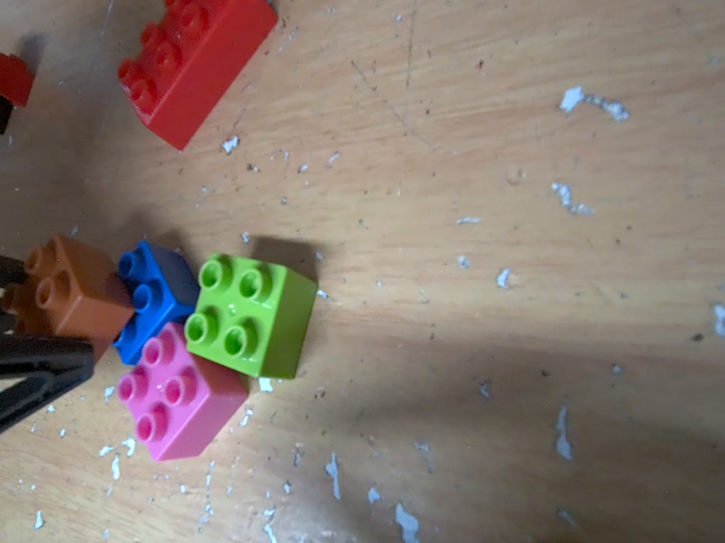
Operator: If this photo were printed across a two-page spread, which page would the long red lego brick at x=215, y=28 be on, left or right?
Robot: Left.
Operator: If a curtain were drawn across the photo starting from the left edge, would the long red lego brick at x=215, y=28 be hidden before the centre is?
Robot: Yes.
